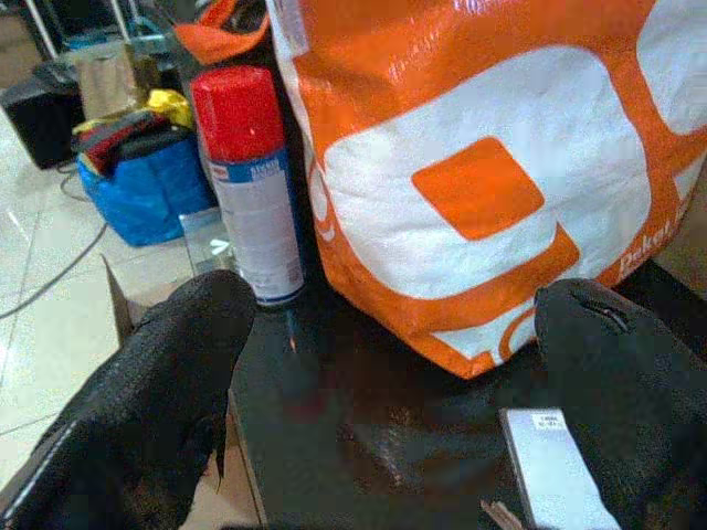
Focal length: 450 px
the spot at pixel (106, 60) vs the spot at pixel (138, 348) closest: The spot at pixel (138, 348)
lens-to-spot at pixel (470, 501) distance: 0.274 m
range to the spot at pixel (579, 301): 0.083 m
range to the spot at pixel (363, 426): 0.320 m
